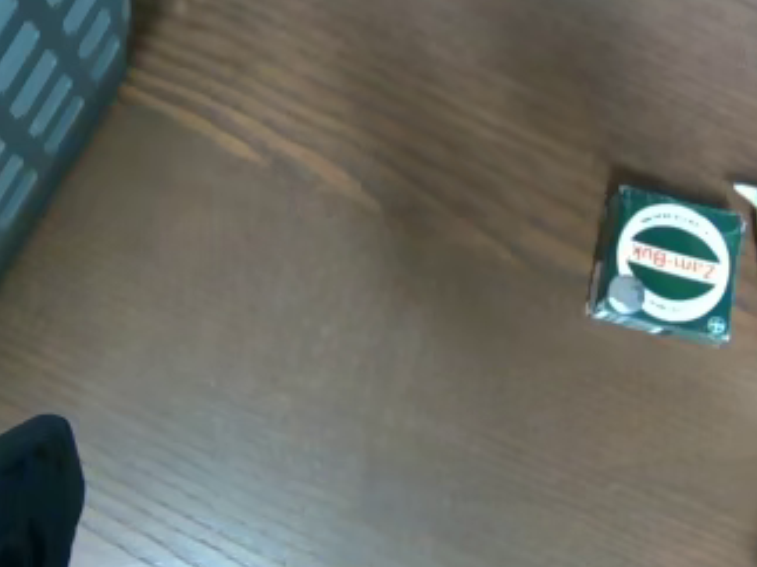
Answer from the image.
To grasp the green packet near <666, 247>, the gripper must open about 2.5 inches.
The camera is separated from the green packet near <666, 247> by 14.1 inches.
